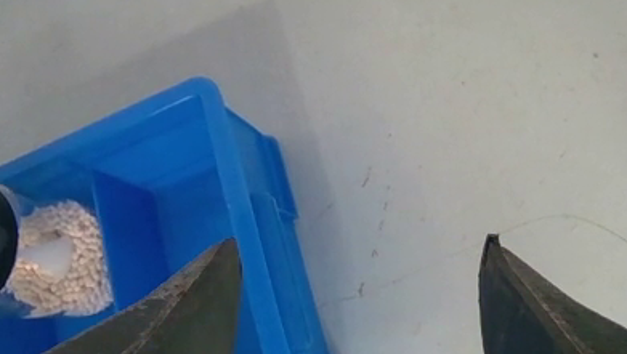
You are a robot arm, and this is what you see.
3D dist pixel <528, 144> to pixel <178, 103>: 7.1in
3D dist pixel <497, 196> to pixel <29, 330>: 10.8in
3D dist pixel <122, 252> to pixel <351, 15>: 7.4in
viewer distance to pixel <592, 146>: 13.6in
